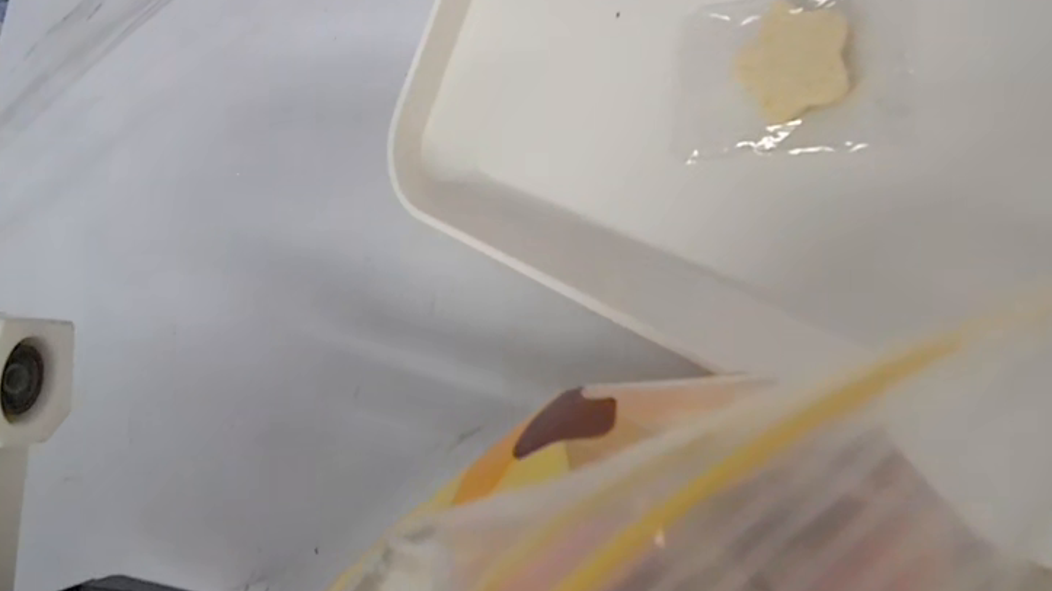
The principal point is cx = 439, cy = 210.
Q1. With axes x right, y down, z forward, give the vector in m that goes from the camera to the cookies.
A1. (0.100, -0.028, 0.260)

